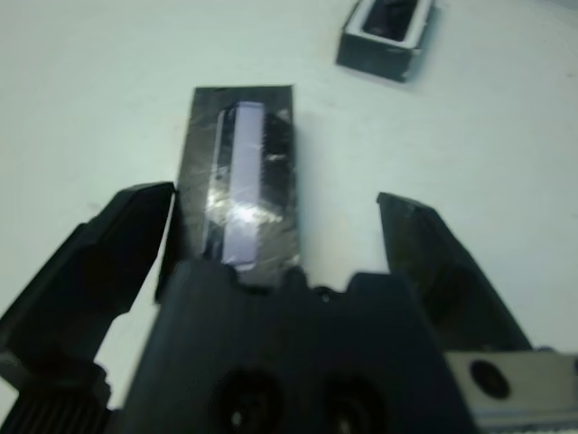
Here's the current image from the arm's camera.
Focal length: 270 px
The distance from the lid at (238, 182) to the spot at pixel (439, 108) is 13.7 centimeters.
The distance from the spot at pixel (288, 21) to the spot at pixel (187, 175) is 16.8 centimeters.
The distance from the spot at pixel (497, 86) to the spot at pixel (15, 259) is 29.7 centimeters.
